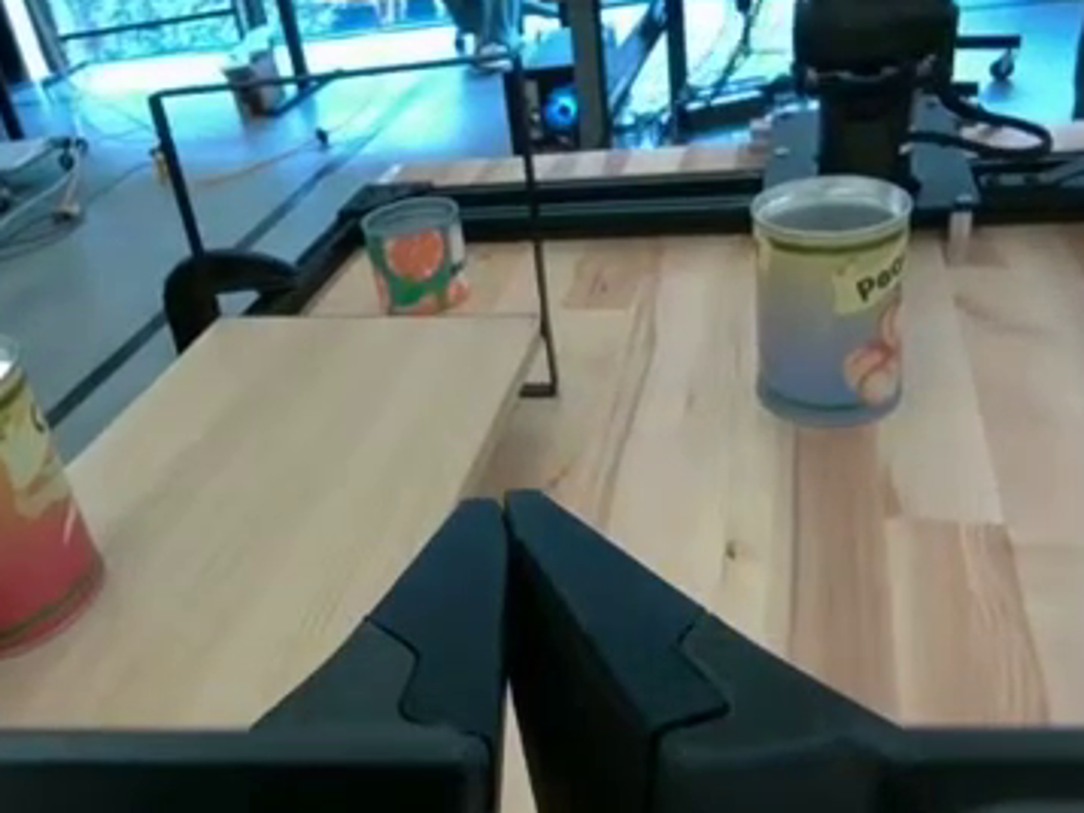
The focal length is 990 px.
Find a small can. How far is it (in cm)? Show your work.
Location: (830, 219)
Edge pixels: (831, 177), (831, 423)
Apparent span = 423 − 177 = 246 px
Real span ≈ 11.5 cm
Depth = focal length × real span / apparent span = 990 × 11.5 / 246 = 46.3 cm
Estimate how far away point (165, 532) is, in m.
0.41
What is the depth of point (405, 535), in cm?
38.3
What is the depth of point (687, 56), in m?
3.01
